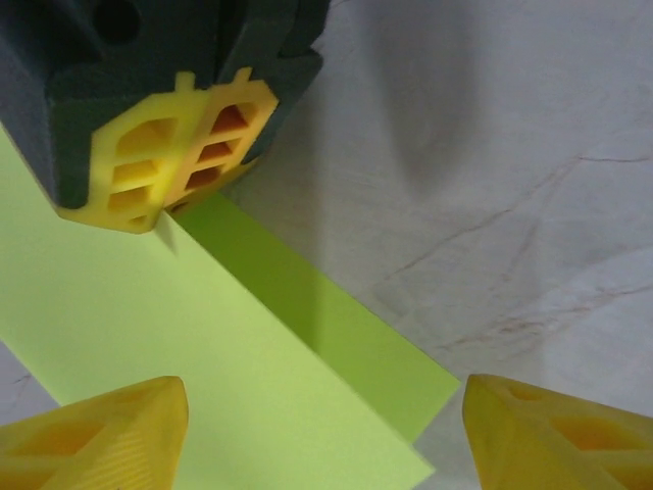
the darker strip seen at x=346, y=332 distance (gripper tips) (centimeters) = 3.0
